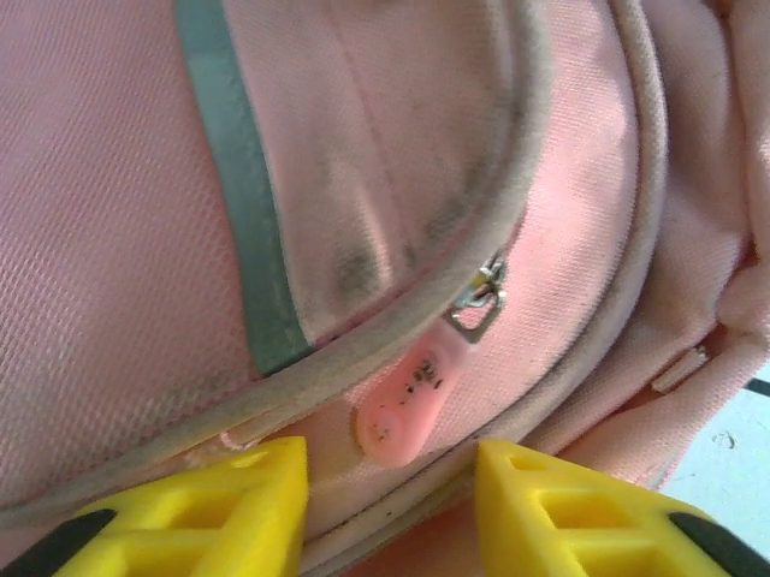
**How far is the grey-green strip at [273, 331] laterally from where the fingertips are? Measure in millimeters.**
20 to the left

